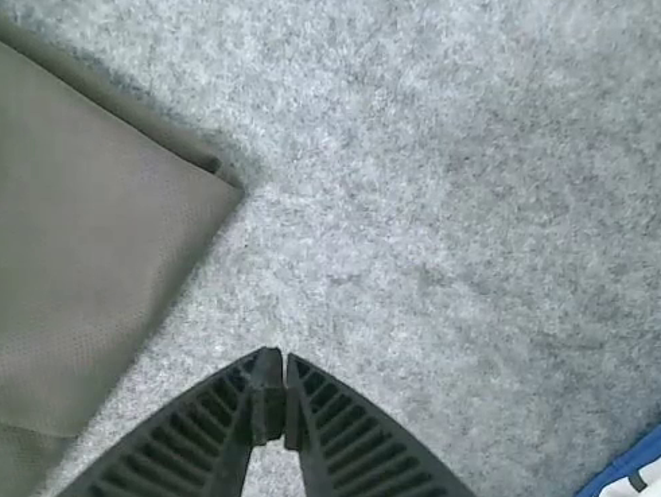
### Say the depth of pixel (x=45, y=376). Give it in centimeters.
The camera is 21.4cm from pixel (x=45, y=376).

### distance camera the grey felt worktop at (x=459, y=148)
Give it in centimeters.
I'd say 20.2cm.

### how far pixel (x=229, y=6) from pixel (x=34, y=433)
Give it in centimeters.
roughly 16.4cm

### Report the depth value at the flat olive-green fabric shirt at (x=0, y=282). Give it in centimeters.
Depth: 20.5cm.

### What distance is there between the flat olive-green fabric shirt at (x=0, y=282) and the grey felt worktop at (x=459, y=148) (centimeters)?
About 16.1cm apart.

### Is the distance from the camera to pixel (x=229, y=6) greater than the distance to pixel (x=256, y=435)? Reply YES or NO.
YES

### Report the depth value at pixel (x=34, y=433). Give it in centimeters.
21.9cm from the camera.

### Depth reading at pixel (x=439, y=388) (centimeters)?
Estimated at 22.1cm.

